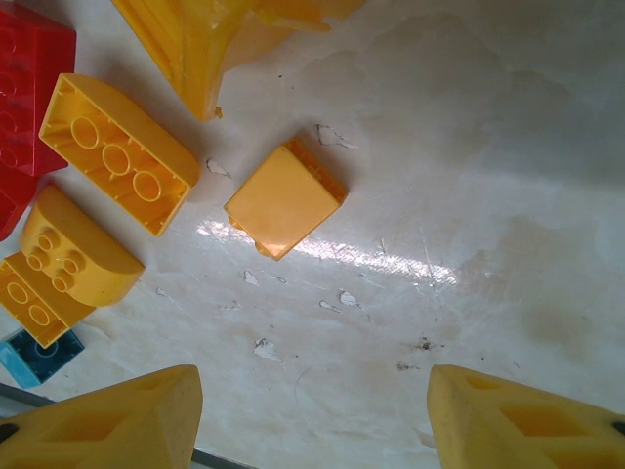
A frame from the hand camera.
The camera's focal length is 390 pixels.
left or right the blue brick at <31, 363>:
left
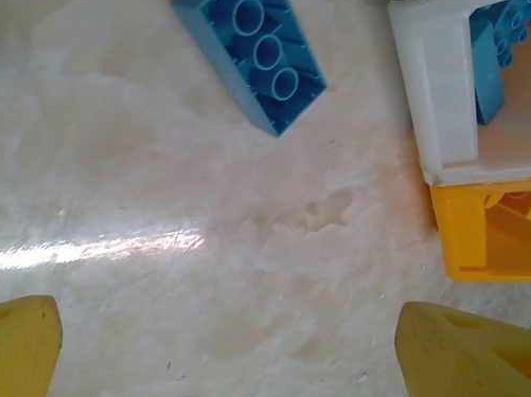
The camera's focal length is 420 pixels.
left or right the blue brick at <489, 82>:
right
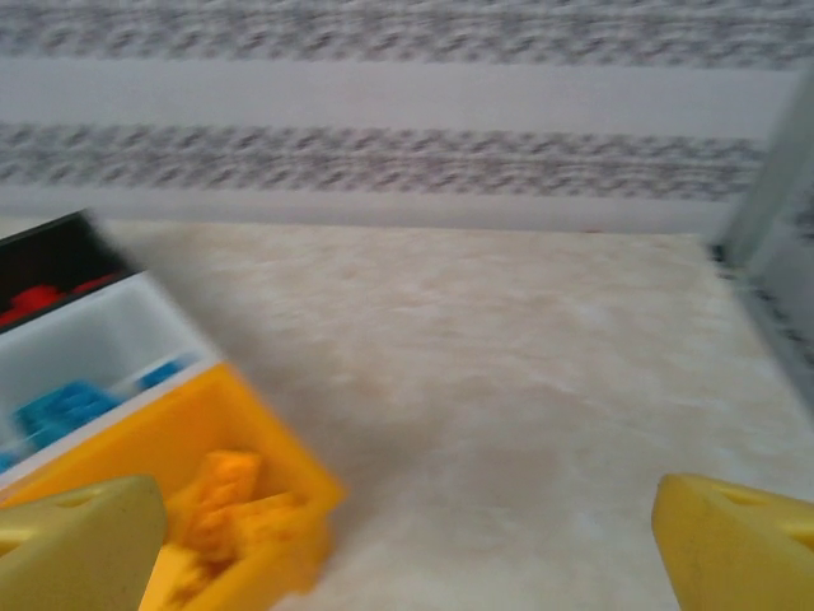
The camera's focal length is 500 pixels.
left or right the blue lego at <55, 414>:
left
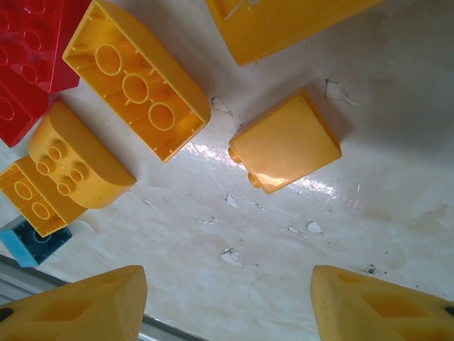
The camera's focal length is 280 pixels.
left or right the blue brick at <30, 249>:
left
